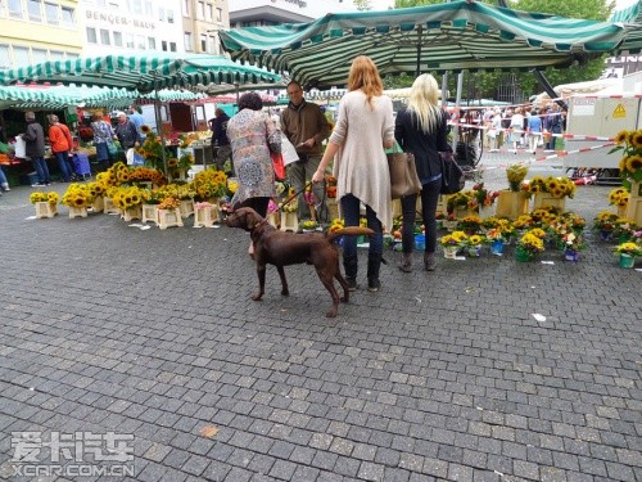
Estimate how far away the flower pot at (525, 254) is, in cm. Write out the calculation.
Opposite edges: (515, 248), (535, 258)
Actual size ~ 24.6 cm
Size in pixels = sqrt((535 - 515)**2 + (258 - 248)**2) = 22 px
Focal length ~ 470 px
Depth = focal length * actual size / size in pixels = 470 * 24.6 / 22 = 525.5 cm
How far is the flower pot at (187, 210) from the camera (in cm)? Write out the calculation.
Opposite edges: (186, 199), (186, 218)
Actual size ~ 32.0 cm
Size in pixels = 218 - 199 = 19 px
Depth = focal length * actual size / size in pixels = 470 * 32.0 / 19 = 791.6 cm
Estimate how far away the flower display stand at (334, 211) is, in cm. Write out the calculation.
Opposite edges: (329, 197), (332, 221)
Actual size ~ 35.7 cm
Size in pixels = sqrt((332 - 329)**2 + (221 - 197)**2) = 24 px
Depth = focal length * actual size / size in pixels = 470 * 35.7 / 24 = 699.1 cm
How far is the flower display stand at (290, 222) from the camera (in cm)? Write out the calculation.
Opposite edges: (288, 211), (288, 230)
Actual size ~ 28.2 cm
Size in pixels = 230 - 211 = 19 px
Depth = focal length * actual size / size in pixels = 470 * 28.2 / 19 = 697.6 cm
